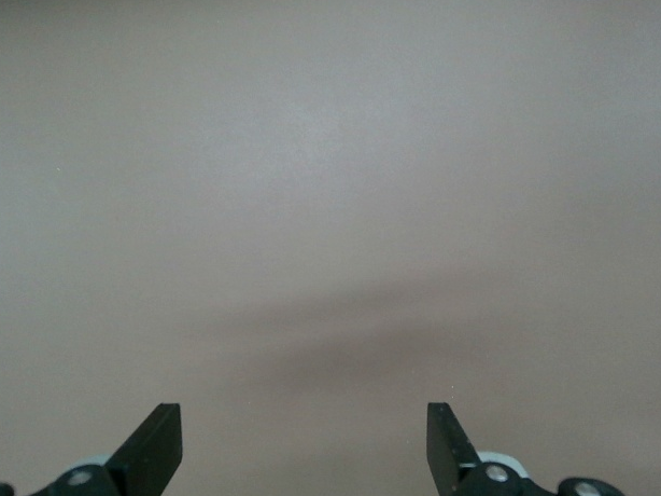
Question: Camera-to-point at (56, 270) range?
A. 570 mm
B. 274 mm
Answer: A.

Question: From the viewpoint of this shot, is the point at (317, 83) under 400 mm away?
A. Yes
B. No
Answer: B.

Question: what is distance of the point at (595, 333) to the camera
A. 586 mm
B. 996 mm
Answer: A.

Question: Please report the distance between the lens and the point at (87, 422).
A. 304 mm
B. 595 mm
C. 155 mm
Answer: B.

Question: please estimate depth for the point at (244, 176)
A. 150 mm
B. 1075 mm
C. 558 mm
D. 289 mm
Answer: C.

